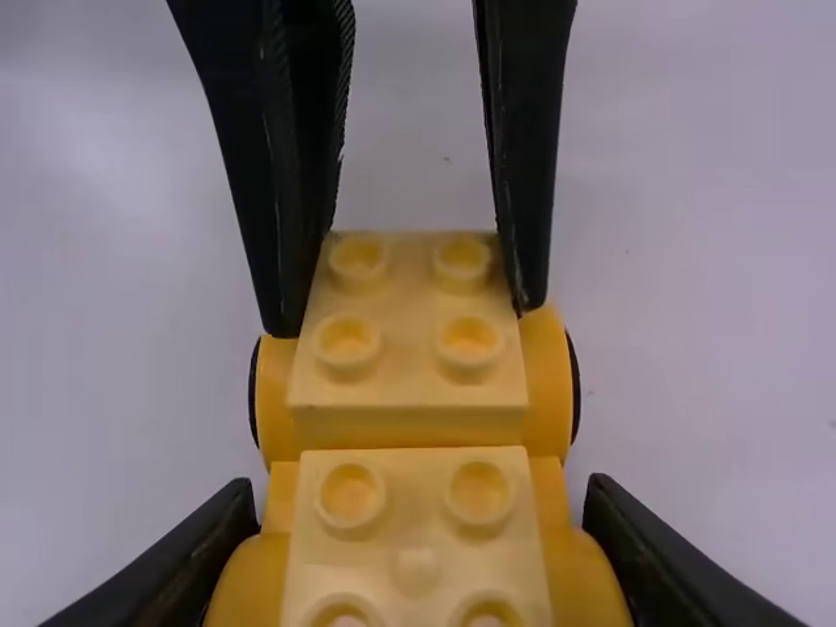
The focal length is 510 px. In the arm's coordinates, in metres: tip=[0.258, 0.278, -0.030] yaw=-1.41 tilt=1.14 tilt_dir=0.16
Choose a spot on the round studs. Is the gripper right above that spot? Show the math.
Round studs: at (469, 340)
Spot straight below the gripper: (423, 507)
Gap right in the picture ≈ 0.007 m
Gap up in the picture ≈ 0.013 m
Picture right, in the arm's axes = (cos(yaw), sin(yaw)) = (cos(-1.41), sin(-1.41)) = (0.160, -0.987)
Picture up, in the arm's axes = (-sin(yaw), cos(yaw)) = (0.987, 0.160)
Move = gap right · picture right + gap up · picture up = 0.007 · (0.160, -0.987) + 0.013 · (0.987, 0.160) = (0.014, -0.005) m
Goal = tip + move = (0.258, 0.278) + (0.014, -0.005) = (0.272, 0.273) m
Length of the move = √(0.014² + (-0.005)²) = 0.015 m
Lined up (within 0.02 m)? 0.015 < 0.02, so yes
